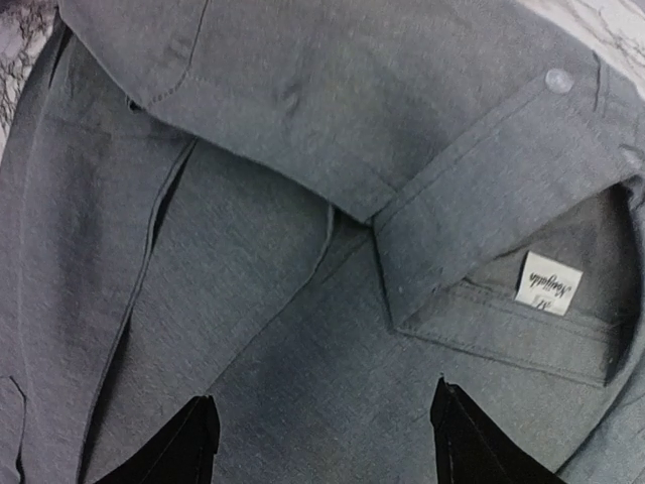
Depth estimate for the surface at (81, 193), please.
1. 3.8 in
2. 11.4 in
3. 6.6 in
3

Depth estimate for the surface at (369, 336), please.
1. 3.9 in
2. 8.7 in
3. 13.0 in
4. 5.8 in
4

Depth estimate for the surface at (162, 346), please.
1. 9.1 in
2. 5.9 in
2

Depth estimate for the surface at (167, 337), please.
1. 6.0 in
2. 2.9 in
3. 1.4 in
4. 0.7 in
1

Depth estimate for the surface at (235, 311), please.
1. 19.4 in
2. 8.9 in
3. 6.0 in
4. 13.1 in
3

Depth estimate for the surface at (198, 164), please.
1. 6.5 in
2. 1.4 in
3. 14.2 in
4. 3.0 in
1

